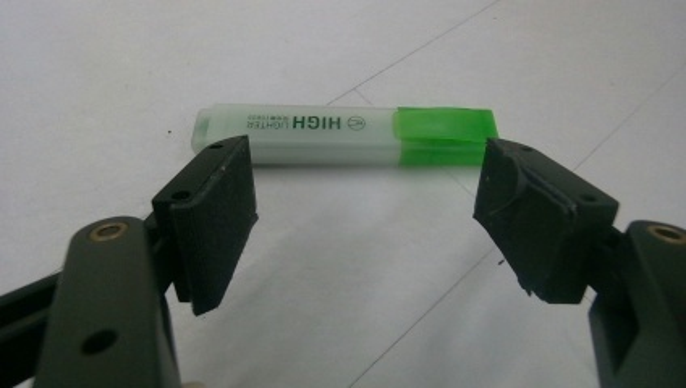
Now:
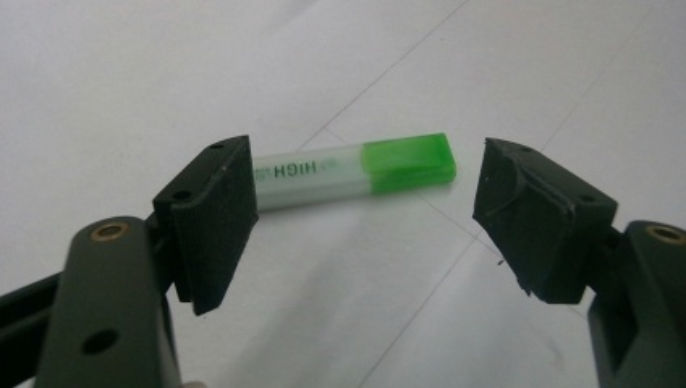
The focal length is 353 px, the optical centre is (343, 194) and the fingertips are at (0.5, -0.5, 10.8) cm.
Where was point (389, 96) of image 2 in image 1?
[431, 66]
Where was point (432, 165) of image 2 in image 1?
[473, 141]
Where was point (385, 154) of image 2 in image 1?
[421, 121]
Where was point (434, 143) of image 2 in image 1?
[478, 118]
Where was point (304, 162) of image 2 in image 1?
[328, 117]
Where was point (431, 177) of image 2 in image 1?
[470, 153]
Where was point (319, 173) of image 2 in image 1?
[344, 131]
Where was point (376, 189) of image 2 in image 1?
[405, 159]
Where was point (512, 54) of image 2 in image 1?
[572, 42]
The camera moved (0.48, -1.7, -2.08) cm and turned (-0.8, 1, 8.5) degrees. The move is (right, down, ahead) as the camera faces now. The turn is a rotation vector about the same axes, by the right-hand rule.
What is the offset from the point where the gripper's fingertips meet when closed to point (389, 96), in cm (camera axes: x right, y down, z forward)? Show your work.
Same point in image 1: (431, 66)
Lens distortion: small
Corrected for the turn = (431, 66) rotated by (0.8, -1, -8.5) degrees = (405, 50)
Shift in y = 50 - 96 = -46 px
Pixels from centre = 50 - 194 = -144 px
Depth = (focal length * move down - pixels from centre * move ahead) / shift = (353 * (-1.7) - (-144) * (-2.08)) / (-46) = (-600.1 - 299.52) / (-46) = -899.62 / (-46) = 19.6 cm
Right of the camera = (x - centre x) * depth / focal length = (389 - 343) * 19.6 / 353 = 2.6 cm
Down from the camera = (y - centre y) * depth / focal length = (96 - 194) * 19.6 / 353 = -5.4 cm
Offset = (right, down, depth) - fingertips = (2.6, -5.4, 19.6) - (0.5, -0.5, 10.8) = (2.1, -4.9, 8.8) cm
Is that point where the fingertips would close? no
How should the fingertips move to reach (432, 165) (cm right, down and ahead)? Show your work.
Same point in image 1: (473, 141)
Lens distortion: small
Corrected for the turn = (473, 141) rotated by (0.8, -1, -8.5) degrees = (457, 118)
Shift in y = 118 - 165 = -47 px
Pixels from centre = 118 - 194 = -76 px
Depth = (focal length * move down - pixels from centre * move ahead) / shift = (353 * (-1.7) - (-76) * (-2.08)) / (-47) = (-600.1 - 158.08) / (-47) = -758.18 / (-47) = 16.1 cm
Right of the camera = (x - centre x) * depth / focal length = (432 - 343) * 16.1 / 353 = 4.1 cm
Down from the camera = (y - centre y) * depth / focal length = (165 - 194) * 16.1 / 353 = -1.3 cm
Offset = (right, down, depth) - fingertips = (4.1, -1.3, 16.1) - (0.5, -0.5, 10.8) = (3.6, -0.8, 5.3) cm
Is that point where the fingertips would close? no
